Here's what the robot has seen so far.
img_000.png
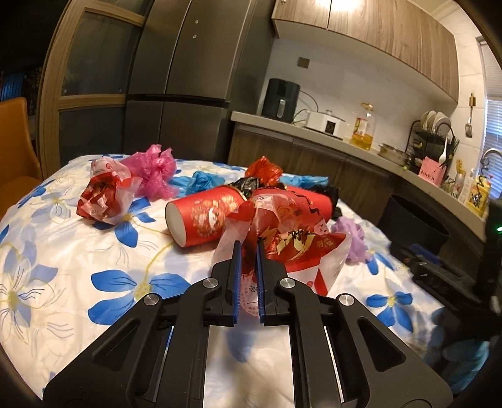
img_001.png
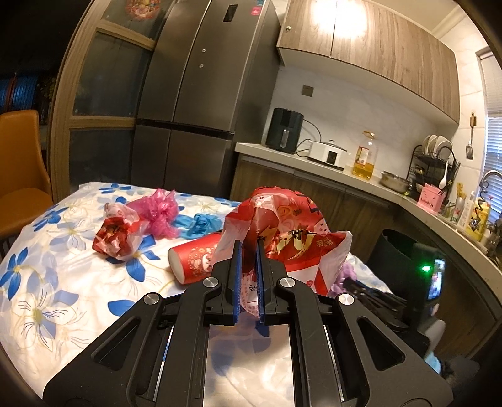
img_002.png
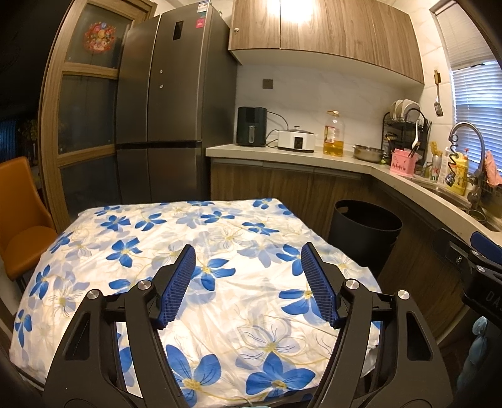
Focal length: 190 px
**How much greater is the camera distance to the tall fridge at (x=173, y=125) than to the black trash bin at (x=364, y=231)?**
about 57.2 cm

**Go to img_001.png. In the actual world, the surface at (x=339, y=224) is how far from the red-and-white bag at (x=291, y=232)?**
about 95.9 cm

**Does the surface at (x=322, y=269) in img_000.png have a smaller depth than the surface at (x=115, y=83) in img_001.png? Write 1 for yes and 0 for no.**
1

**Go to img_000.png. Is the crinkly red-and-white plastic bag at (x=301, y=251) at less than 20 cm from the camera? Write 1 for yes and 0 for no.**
1

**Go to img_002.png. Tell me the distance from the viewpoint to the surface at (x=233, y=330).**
about 23.2 cm

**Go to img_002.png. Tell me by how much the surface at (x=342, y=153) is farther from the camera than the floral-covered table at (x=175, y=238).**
about 82.7 cm

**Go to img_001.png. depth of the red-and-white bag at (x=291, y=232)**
about 14.3 cm

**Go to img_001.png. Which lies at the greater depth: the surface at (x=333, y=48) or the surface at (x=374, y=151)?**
the surface at (x=374, y=151)

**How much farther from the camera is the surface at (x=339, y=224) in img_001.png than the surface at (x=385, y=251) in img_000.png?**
66.8 cm

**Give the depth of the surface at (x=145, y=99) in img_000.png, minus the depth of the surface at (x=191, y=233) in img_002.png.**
43.1 cm

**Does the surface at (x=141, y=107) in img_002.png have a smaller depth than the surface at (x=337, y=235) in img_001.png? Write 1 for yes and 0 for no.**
0

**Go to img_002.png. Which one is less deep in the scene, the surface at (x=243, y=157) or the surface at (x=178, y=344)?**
the surface at (x=178, y=344)

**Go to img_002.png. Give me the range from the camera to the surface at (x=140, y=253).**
about 35.3 cm

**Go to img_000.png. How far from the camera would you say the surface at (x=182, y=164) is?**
about 45.2 cm

